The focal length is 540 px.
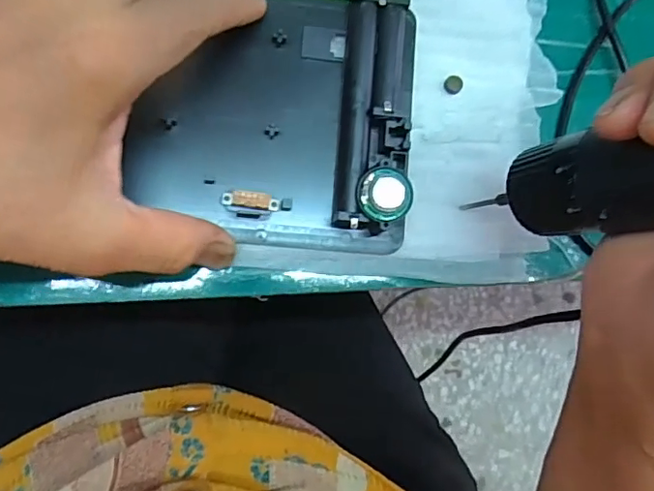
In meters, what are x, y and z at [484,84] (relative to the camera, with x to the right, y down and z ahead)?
(0.071, -0.073, 0.256)

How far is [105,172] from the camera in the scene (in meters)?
0.177

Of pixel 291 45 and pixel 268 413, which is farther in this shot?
pixel 268 413

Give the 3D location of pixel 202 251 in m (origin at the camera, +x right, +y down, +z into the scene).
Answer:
(-0.049, 0.002, 0.211)

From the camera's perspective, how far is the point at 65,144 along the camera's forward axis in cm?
16.2

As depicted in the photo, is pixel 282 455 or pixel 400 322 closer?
pixel 282 455

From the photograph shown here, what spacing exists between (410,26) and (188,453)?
0.795ft

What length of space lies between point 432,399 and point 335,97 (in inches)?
34.11

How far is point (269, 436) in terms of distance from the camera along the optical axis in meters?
0.317

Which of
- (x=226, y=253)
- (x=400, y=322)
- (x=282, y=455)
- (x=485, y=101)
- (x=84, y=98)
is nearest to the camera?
(x=84, y=98)

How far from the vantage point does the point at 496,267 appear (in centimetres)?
25.2

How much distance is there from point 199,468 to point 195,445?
1.2cm

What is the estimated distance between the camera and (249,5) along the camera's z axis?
21.8 cm

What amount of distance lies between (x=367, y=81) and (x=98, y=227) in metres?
0.127

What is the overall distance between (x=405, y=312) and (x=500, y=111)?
78.3cm

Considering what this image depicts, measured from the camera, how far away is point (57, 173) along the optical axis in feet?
0.531

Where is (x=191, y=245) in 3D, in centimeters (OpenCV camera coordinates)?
(-5.2, 0.0, 20.3)

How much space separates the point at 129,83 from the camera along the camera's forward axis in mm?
169

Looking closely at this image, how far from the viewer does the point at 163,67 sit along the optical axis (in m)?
0.179

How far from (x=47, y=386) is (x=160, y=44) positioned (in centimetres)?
28.8

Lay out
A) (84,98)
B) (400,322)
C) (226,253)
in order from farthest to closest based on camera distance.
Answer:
1. (400,322)
2. (226,253)
3. (84,98)

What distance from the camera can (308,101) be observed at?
241 mm

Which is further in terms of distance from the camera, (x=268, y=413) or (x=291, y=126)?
(x=268, y=413)
